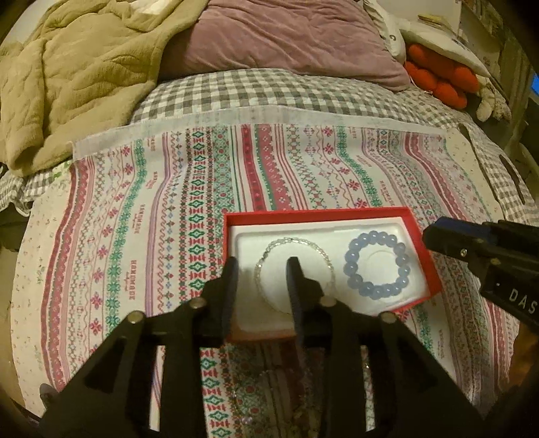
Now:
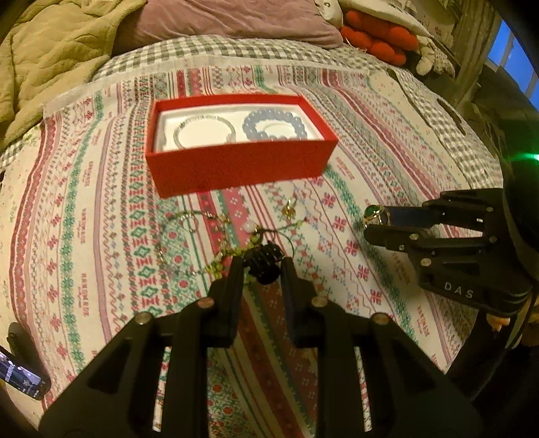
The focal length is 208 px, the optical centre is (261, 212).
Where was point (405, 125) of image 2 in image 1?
[479, 206]
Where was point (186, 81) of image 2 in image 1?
[254, 141]
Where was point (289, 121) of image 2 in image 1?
[394, 252]
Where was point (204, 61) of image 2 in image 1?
[277, 116]
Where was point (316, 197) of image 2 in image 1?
hidden
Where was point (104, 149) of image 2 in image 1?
[151, 245]
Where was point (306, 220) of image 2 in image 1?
hidden
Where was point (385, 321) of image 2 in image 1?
on the gripper
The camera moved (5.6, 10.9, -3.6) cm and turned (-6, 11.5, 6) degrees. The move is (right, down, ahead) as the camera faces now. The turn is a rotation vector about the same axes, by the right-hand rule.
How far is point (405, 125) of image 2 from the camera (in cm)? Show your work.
Same point in image 1: (479, 206)
Lens distortion: too large to triangulate
Depth by eye ≈ 34.8 cm
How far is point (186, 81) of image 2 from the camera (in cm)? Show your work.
Same point in image 1: (254, 141)
Lens distortion: too large to triangulate
Depth by eye ≈ 30.2 cm
